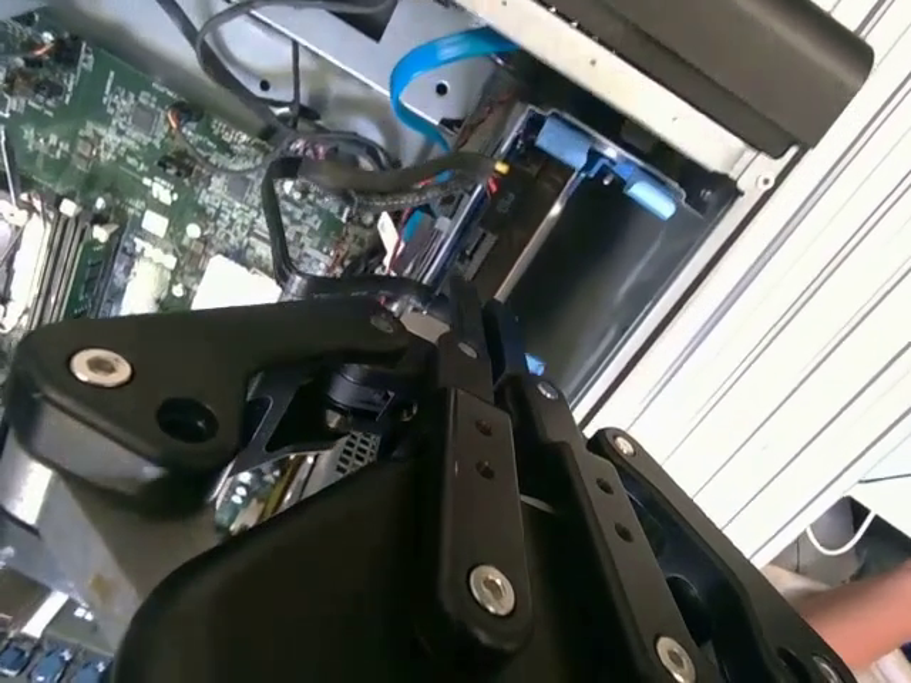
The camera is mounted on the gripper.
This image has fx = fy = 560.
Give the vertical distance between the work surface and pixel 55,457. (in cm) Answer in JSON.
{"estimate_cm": 28.7}
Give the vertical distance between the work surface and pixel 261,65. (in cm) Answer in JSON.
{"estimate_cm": 0.0}
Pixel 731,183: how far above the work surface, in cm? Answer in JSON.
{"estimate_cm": 16.6}
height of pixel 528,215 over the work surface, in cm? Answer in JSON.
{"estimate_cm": 14.8}
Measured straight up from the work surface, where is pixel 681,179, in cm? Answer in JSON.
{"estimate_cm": 15.3}
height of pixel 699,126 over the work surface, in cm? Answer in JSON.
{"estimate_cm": 16.8}
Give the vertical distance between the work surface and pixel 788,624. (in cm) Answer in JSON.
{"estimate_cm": 28.1}
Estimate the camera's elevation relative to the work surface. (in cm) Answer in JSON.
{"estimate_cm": 33.8}
